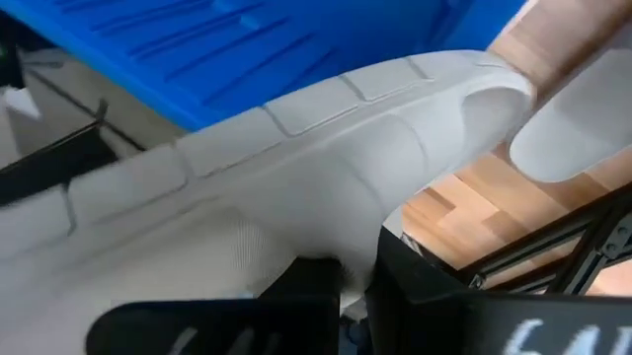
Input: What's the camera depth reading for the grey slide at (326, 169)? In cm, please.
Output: 8.2 cm
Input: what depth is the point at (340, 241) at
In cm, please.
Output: 8.4 cm
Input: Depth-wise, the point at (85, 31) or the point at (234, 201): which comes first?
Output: The point at (234, 201)
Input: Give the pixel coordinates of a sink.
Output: I can't find the sink in this picture.
